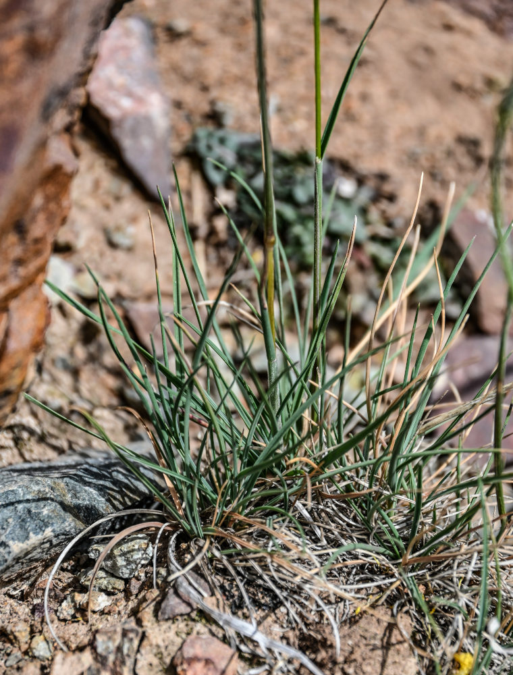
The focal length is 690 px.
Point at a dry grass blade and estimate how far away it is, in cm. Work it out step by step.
Position in the image: (70, 547)
Edges: (44, 619), (135, 508)
Size in pixels = √((135 − 44)² + (619 − 508)²) = 144 px
Physical size ≈ 4.5 cm
Depth = focal length × physical size ÷ size in pixels = 690 × 4.5 ÷ 144 = 21.6 cm
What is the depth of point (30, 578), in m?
0.231
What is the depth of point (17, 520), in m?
0.222
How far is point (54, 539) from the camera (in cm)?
22.7
